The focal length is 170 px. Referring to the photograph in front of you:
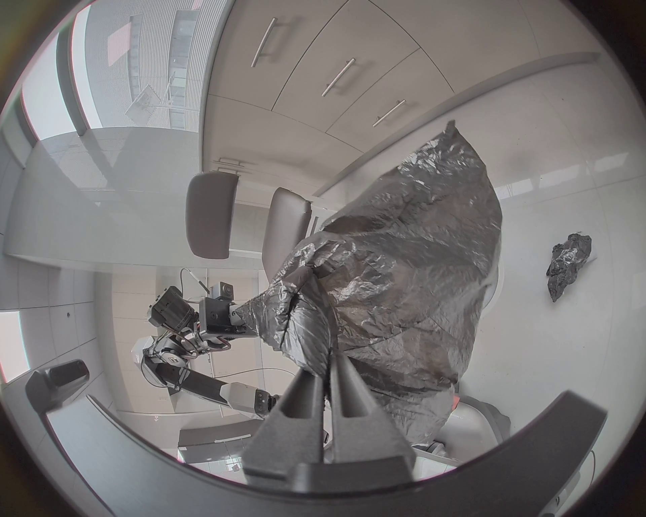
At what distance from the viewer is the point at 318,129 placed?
57.7 cm

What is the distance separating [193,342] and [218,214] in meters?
0.59

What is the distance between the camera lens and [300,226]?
1.541 feet

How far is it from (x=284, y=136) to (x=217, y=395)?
3.013 feet

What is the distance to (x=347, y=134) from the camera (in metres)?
0.60

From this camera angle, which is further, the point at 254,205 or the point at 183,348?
the point at 254,205

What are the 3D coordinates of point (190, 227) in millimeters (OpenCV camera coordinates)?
(-568, -136, 626)

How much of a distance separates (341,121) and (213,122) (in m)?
0.47

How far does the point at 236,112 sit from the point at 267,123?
11.8cm

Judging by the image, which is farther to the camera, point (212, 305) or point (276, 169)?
point (276, 169)

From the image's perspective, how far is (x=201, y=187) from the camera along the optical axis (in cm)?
58.1

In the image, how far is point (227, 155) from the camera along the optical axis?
25.93 inches

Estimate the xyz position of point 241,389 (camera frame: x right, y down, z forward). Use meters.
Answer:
(-0.240, 0.381, 0.406)

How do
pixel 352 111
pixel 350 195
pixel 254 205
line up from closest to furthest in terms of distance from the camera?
pixel 352 111
pixel 350 195
pixel 254 205

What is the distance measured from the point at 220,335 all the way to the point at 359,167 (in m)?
0.99

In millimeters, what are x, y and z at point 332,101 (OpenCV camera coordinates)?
(32, -518, 450)

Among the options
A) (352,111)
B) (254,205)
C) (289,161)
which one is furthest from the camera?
(254,205)

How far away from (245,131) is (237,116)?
0.248 ft

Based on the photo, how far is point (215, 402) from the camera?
0.35 m

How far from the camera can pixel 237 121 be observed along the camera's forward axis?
486 mm

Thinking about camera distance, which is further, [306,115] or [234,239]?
[234,239]

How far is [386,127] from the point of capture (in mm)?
554

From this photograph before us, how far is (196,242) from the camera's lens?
0.66 metres
